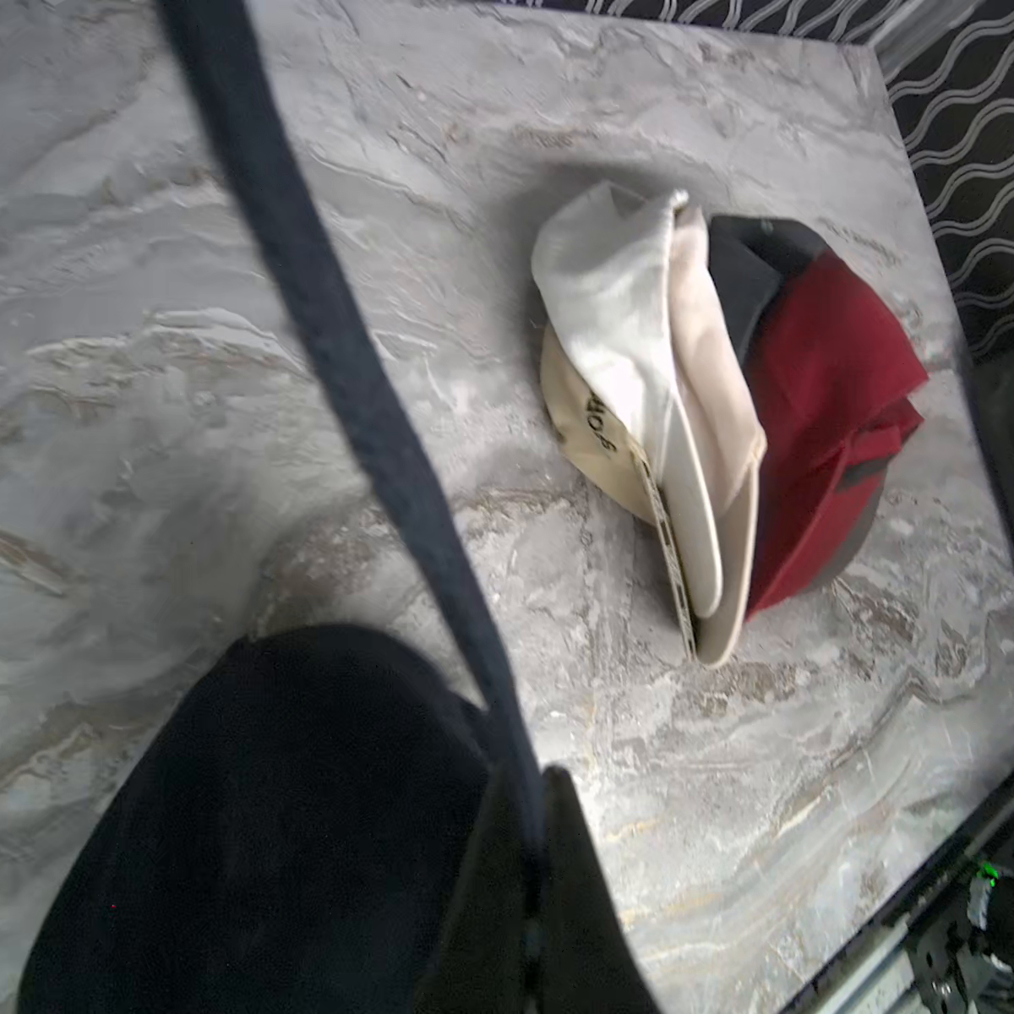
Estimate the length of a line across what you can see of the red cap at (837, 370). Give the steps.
True size ≈ 19.7 cm
Edge pixels: (837, 256), (837, 571)
Apparent size = 571 - 256 = 315 px
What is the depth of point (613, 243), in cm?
29.1
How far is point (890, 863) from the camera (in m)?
0.454
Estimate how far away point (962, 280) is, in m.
0.658
